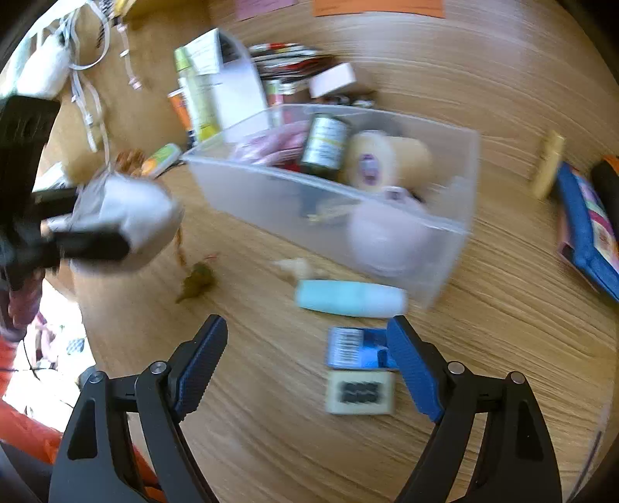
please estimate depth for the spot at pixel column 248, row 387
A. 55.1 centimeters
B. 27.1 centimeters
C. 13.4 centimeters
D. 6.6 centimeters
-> C
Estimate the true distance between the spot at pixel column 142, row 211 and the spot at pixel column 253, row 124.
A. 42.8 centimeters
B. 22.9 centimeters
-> B
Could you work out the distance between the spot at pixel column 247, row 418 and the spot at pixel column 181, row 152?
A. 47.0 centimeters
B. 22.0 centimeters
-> A
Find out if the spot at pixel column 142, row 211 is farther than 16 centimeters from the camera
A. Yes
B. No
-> B
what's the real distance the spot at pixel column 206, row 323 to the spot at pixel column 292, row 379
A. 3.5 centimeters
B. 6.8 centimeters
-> B
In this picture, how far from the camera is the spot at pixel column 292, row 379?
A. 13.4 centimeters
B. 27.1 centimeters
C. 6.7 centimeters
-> A
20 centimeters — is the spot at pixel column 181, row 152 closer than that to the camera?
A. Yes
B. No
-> B
